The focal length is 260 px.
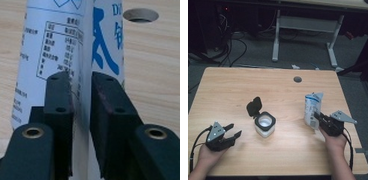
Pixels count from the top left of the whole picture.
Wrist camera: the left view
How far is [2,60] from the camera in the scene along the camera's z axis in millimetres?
292

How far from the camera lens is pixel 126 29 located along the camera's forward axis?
339 millimetres

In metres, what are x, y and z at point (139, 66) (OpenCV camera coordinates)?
(0.052, -0.026, 0.278)

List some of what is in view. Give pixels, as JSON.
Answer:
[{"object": "pouch", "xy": [69, 20]}]

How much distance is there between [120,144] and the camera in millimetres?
78

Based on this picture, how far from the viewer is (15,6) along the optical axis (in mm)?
414

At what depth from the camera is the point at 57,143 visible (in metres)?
0.075

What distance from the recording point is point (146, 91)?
0.808 ft

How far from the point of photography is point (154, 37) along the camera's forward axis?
322mm

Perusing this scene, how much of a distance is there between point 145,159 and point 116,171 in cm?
1.8

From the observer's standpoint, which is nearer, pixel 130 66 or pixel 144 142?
pixel 144 142

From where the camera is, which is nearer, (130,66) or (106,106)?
(106,106)

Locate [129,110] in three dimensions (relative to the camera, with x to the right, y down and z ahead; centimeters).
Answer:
(1.1, 0.6, 7.8)

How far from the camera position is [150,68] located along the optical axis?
0.898 feet

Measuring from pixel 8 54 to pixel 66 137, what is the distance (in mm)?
250

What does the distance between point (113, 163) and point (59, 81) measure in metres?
0.035

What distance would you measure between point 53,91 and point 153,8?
0.341 meters
